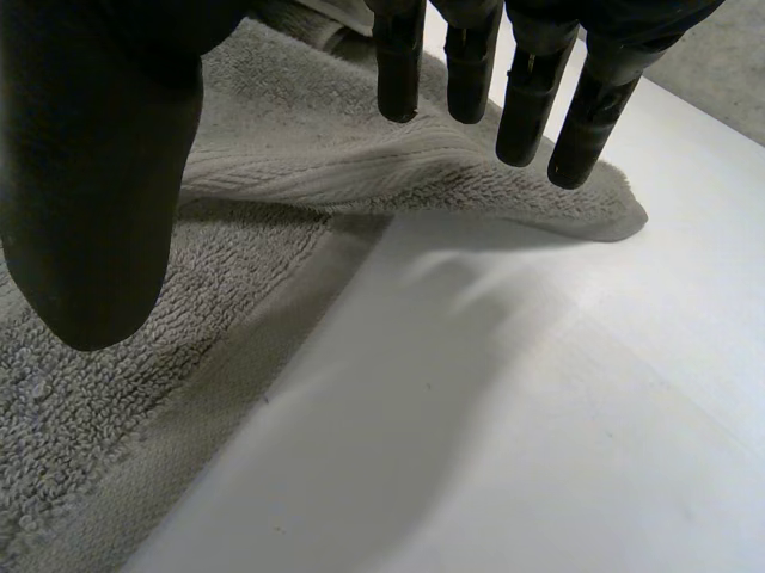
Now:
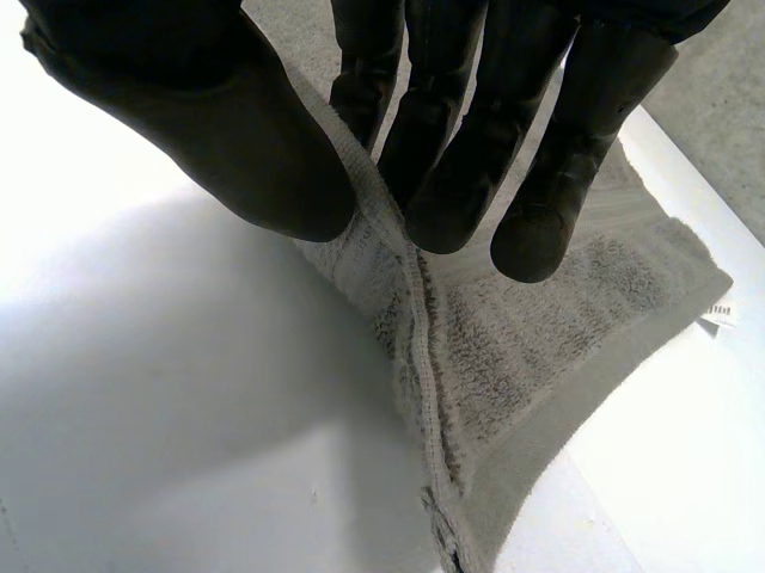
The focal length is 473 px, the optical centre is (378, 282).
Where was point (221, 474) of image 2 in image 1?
[360, 378]
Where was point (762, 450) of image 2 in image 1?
out of view
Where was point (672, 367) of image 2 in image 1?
[699, 265]
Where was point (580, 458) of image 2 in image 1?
[630, 342]
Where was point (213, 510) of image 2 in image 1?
[362, 399]
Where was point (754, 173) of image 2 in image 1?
[742, 88]
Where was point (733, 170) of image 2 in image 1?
[721, 91]
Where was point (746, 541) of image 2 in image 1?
out of view
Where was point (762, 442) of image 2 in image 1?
out of view
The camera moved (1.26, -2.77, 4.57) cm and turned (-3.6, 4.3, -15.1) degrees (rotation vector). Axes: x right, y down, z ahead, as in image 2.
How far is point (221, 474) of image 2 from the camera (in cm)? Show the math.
Match in image 1: (360, 378)
Lens distortion: small
With the camera's turn undone = (360, 378) rotated by (3.6, -4.3, 15.1) degrees = (305, 336)
Shift in y = 336 − 474 = -138 px
Pixels from centre = 336 − 282 = 54 px
Depth = (focal length × move down − pixels from centre × move ahead) ÷ shift = (473 × (-2.77) − 54 × 4.57) ÷ (-138) = (-1310.21 − 246.78) ÷ (-138) = -1556.99 ÷ (-138) = 11.3 cm
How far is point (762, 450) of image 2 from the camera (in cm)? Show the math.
Match in image 1: out of view, so can't triangulate
Depth by eye ≈ 26.8 cm
